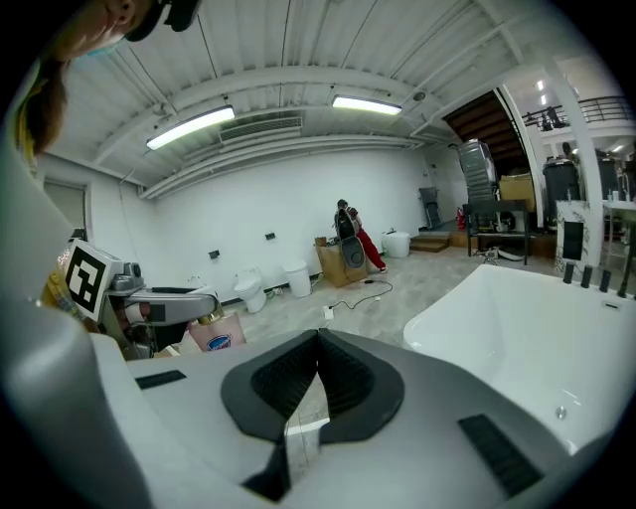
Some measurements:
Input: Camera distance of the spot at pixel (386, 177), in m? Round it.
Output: 3.0 metres.
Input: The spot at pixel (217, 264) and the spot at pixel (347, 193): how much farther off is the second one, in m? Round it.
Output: 0.4 metres.
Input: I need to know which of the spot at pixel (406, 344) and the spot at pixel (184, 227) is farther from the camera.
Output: The spot at pixel (184, 227).
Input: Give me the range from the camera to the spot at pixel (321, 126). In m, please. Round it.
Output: 2.3 metres.
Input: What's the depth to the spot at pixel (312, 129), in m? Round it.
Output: 2.3 metres.
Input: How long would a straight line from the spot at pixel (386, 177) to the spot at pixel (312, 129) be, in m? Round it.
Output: 1.9 metres.
